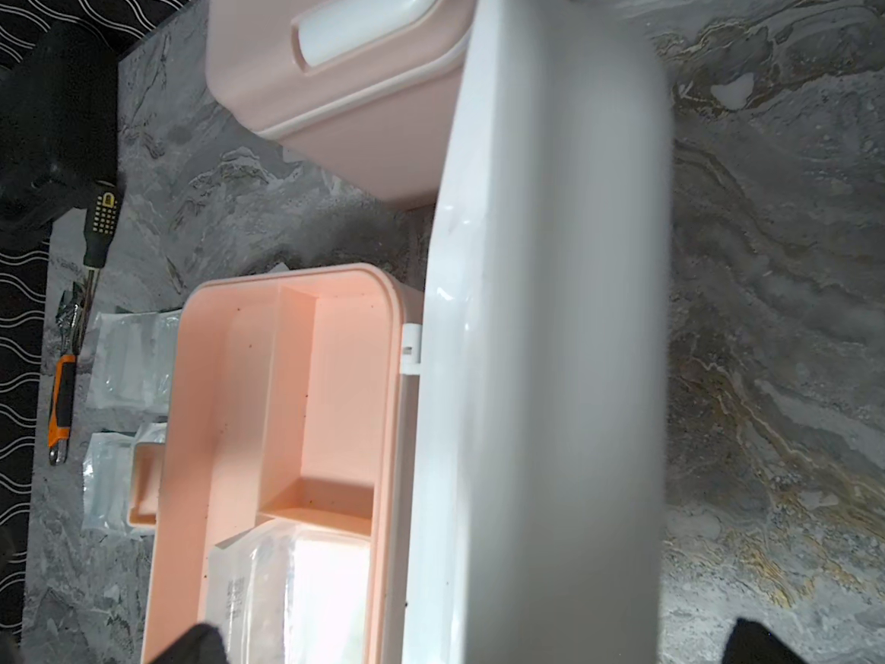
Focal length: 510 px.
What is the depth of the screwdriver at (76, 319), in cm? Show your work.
Physical span ≈ 30.0 cm
Opposite edges: (48, 454), (106, 182)
Span in pixels = sqrt((106 - 48)^2 + (454 - 182)^2) = 278 px
Distance from the camera = focal length * physical span / span in pixels = 510 * 30.0 / 278 = 55.0 cm
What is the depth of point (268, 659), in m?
0.28
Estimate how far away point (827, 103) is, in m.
0.26
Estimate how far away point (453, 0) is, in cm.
20.4
